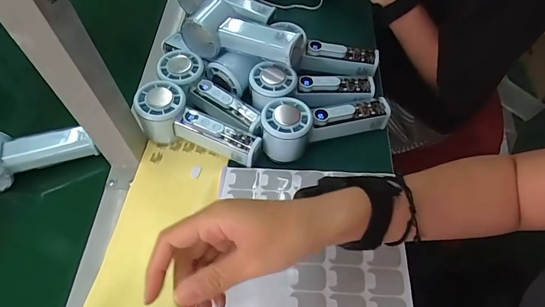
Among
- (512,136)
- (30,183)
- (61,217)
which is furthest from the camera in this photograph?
(512,136)

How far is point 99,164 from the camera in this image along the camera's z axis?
0.489 meters

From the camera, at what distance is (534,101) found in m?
1.403

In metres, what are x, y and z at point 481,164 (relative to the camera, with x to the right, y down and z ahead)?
(0.192, 0.010, 0.348)

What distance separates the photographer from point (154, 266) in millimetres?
264

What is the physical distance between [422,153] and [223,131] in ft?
1.777

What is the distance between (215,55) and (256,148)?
141 mm

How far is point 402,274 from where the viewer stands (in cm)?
36.8

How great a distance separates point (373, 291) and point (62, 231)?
74.5cm

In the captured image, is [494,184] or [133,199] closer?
[494,184]

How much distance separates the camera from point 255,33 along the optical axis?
45.8 centimetres

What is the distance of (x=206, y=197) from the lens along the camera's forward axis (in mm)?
467

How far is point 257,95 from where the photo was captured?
455mm

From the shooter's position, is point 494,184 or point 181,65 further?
point 181,65

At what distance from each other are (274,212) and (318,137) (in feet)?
0.633

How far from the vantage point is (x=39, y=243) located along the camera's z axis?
834 millimetres

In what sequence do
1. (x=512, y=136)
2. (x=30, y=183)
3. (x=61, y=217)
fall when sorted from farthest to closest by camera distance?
(x=512, y=136)
(x=61, y=217)
(x=30, y=183)

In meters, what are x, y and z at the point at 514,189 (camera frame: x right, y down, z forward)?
(0.213, 0.031, 0.334)

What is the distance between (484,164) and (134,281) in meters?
0.376

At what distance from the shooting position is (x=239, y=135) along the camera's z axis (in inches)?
17.31

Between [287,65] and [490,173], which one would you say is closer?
[490,173]

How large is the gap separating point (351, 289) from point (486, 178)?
158 millimetres

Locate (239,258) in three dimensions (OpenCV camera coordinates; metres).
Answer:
(-0.022, 0.071, 0.258)
